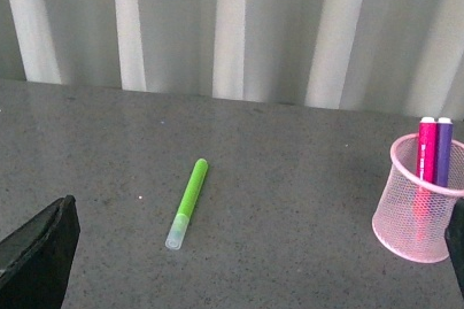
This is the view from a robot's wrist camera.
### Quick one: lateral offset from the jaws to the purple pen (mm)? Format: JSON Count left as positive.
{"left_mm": -217}

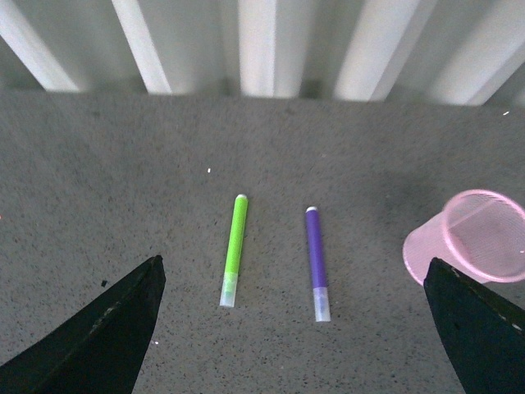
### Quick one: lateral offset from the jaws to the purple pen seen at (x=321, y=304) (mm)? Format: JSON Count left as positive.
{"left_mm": -56}

